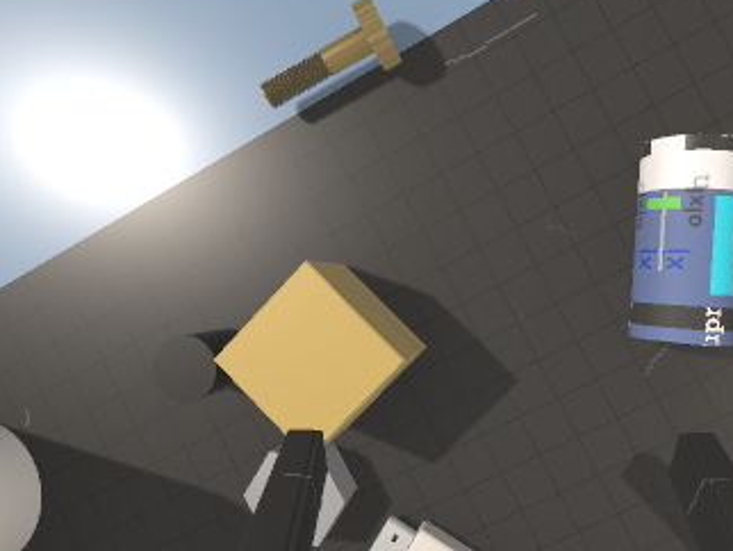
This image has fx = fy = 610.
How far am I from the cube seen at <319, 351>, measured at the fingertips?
That's about 6.4 cm.
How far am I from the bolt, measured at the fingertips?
That's about 12.0 cm.
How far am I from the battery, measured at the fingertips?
That's about 7.8 cm.
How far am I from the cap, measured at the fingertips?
That's about 9.9 cm.
